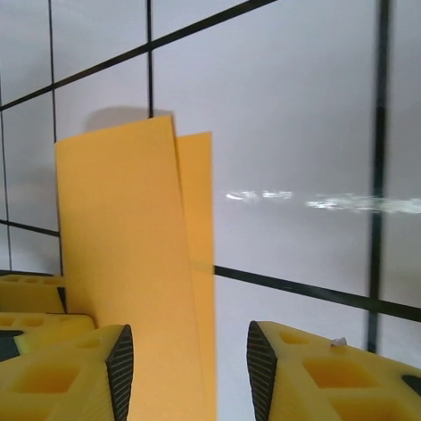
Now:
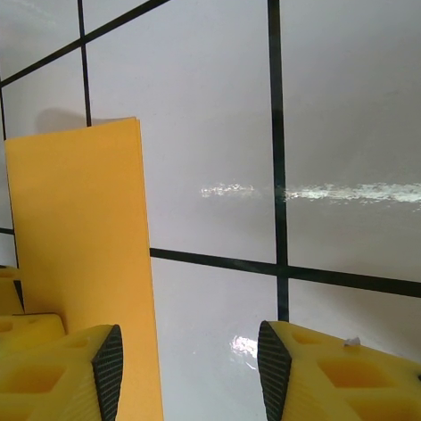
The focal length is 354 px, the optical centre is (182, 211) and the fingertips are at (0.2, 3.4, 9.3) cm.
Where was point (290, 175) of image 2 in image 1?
[395, 183]
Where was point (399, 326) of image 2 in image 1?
out of view
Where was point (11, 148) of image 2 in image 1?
[61, 149]
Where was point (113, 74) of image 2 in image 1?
[183, 79]
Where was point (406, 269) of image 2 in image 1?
out of view
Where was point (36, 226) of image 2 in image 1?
[82, 229]
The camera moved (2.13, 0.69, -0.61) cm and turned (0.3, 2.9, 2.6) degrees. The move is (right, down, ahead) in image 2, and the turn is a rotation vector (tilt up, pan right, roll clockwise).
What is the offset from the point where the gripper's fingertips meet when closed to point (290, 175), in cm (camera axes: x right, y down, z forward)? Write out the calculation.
In image 1: (395, 183)
Lens distortion: small
Corrected for the turn = (395, 183) rotated by (-0.3, -2.9, -2.6) degrees = (370, 177)
Parallax in x = 370 − 290 = 80 px
Pixels from centre = 370 − 182 = 188 px
Depth = (focal length × move right − pixels from centre × move ahead) / parallax = (354 × 2.13 − 188 × (-0.61)) / 80 = (754.02 − (-114.68)) / 80 = 868.7 / 80 = 10.9 cm
Right of the camera = (x − centre x) × depth / focal length = (290 − 182) × 10.9 / 354 = 3.3 cm
Down from the camera = (y − centre y) × depth / focal length = (175 − 211) × 10.9 / 354 = -1.1 cm
Offset = (right, down, depth) − fingertips = (3.3, -1.1, 10.9) − (0.2, 3.4, 9.3) = (3.1, -4.5, 1.6) cm
Would closing now pinch that exact spot? no
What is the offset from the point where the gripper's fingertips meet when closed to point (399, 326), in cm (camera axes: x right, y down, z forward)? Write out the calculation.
In image 1: out of view, so can't triangulate
Depth by eye ≈ 9.2 cm
Right of the camera = (x − centre x) × depth / focal length = (399 − 182) × 9.2 / 354 = 5.6 cm
Down from the camera = (y − centre y) × depth / focal length = (326 − 211) × 9.2 / 354 = 3.0 cm
Offset = (right, down, depth) − fingertips = (5.6, 3.0, 9.2) − (0.2, 3.4, 9.3) = (5.4, -0.4, -0.1) cm
Would closing now pinch that exact spot? no
